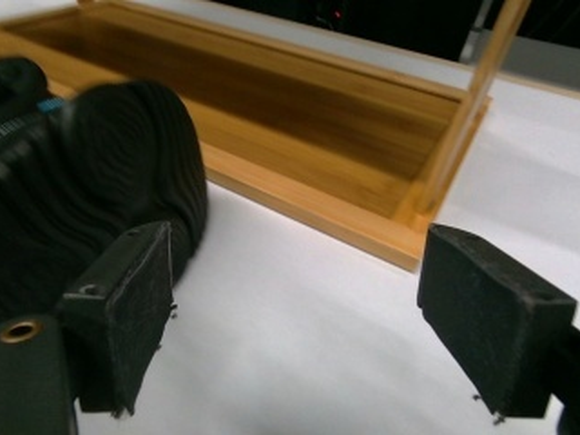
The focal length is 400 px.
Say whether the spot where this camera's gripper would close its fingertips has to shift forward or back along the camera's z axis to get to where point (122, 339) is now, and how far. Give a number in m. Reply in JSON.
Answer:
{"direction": "back", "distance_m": 0.048}

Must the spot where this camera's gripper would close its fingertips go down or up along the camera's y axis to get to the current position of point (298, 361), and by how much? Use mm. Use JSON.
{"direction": "down", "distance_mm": 50}

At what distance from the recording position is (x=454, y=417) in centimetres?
14.7

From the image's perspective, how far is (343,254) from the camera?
201 mm

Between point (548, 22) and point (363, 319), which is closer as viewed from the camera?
point (363, 319)

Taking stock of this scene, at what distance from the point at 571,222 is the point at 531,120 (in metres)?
0.133

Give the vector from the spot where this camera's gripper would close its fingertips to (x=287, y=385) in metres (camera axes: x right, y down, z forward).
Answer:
(0.000, 0.056, 0.035)

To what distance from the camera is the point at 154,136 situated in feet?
0.482

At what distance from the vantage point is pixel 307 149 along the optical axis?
10.33 inches

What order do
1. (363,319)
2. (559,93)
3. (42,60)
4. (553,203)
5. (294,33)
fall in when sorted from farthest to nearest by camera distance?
1. (294,33)
2. (559,93)
3. (42,60)
4. (553,203)
5. (363,319)

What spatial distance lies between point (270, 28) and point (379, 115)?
247 millimetres

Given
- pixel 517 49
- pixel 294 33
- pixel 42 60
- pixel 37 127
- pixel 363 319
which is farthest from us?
pixel 517 49

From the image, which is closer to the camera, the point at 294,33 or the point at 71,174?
the point at 71,174

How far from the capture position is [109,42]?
0.376 m

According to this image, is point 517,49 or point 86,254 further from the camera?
point 517,49

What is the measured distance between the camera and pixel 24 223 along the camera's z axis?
10.5cm

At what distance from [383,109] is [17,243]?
27.6cm

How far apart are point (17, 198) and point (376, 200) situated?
6.95 inches

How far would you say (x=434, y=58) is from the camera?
0.457 m

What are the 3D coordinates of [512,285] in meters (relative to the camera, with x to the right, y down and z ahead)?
(0.040, 0.012, 0.074)

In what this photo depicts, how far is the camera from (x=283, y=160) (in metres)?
0.250

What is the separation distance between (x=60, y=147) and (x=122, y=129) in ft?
0.077

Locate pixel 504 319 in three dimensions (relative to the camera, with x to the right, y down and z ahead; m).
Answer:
(0.039, 0.019, 0.074)

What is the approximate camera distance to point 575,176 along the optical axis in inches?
10.93

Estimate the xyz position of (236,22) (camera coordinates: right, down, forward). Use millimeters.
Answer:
(-67, -243, 486)

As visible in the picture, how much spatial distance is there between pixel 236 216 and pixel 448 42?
7.106ft

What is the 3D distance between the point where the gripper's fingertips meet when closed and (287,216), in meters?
0.105
